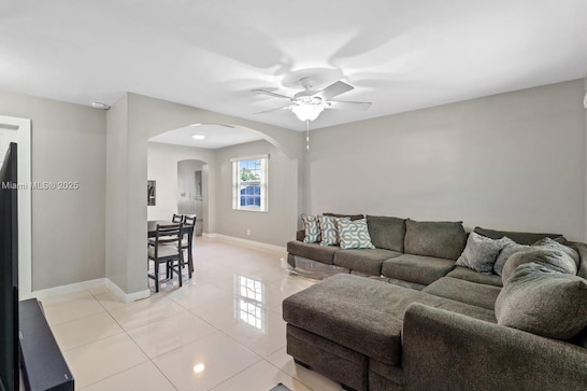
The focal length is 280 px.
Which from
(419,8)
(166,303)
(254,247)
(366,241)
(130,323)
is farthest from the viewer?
(254,247)

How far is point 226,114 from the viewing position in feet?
14.2

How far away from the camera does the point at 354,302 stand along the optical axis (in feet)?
7.30

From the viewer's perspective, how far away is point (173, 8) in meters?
1.77

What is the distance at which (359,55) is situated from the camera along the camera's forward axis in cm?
244

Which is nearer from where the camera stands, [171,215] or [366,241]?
[366,241]

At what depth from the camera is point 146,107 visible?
3443mm

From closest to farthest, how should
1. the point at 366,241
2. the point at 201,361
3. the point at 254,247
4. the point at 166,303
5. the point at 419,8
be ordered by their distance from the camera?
the point at 419,8
the point at 201,361
the point at 166,303
the point at 366,241
the point at 254,247

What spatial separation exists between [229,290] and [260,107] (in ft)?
8.40

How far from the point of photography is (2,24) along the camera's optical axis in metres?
1.90

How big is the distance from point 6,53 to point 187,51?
1569mm

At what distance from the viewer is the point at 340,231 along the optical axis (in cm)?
433

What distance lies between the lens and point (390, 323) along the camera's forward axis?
1.88 m

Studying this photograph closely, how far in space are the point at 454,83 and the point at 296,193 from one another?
3.15 metres

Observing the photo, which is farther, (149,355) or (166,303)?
(166,303)

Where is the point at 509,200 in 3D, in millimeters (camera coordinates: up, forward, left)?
(-58, 3497, -2591)

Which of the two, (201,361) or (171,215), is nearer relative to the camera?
(201,361)

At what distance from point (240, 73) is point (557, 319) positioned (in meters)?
2.87

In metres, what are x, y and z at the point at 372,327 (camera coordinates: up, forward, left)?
(-0.83, 1.84, -0.50)

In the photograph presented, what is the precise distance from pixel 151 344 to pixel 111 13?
262cm

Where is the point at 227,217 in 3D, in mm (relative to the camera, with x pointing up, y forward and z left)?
(-550, 7350, 1736)

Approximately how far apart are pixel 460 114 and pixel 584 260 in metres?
2.13

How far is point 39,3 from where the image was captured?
1.70 metres
